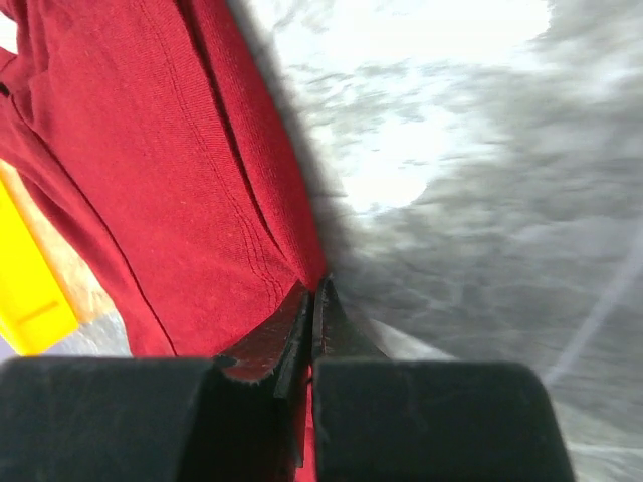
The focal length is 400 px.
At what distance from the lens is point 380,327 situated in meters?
0.142

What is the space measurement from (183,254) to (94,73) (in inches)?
3.52

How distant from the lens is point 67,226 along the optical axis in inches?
11.13

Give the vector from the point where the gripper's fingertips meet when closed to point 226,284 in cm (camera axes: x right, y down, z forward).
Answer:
(-4.3, 0.3, 3.5)

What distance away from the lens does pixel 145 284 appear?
24.7 centimetres

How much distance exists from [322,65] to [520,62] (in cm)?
5.1

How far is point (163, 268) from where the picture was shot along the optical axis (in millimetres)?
221

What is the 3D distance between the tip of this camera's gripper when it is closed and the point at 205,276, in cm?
7.1

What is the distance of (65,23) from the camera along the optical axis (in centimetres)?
16.7

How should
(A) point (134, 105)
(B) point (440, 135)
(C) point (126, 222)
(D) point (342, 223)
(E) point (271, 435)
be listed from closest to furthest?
(E) point (271, 435), (B) point (440, 135), (D) point (342, 223), (A) point (134, 105), (C) point (126, 222)

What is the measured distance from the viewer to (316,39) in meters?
0.104

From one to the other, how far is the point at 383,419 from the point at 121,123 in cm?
18.8

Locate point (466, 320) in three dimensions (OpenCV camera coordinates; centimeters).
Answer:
(4.1, 2.4, 11.7)

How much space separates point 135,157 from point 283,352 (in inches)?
5.67

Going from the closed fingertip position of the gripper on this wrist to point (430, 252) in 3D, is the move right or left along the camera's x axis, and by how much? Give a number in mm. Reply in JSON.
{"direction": "right", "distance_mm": 34}

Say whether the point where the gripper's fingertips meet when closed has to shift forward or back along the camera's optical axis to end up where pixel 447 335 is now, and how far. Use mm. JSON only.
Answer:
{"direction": "back", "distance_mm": 25}

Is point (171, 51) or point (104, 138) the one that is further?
point (104, 138)

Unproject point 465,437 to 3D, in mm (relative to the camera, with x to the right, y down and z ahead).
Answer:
(10, 15, 30)

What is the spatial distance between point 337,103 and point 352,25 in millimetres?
20

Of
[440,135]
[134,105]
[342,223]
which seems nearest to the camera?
[440,135]

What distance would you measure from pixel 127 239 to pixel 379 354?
0.203 m

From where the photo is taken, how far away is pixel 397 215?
0.376ft

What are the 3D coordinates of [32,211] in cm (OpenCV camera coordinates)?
(-28.3, -2.6, 37.2)

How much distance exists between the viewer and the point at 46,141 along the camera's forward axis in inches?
9.46

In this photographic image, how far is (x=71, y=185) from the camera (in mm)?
246

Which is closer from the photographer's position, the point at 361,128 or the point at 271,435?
the point at 271,435
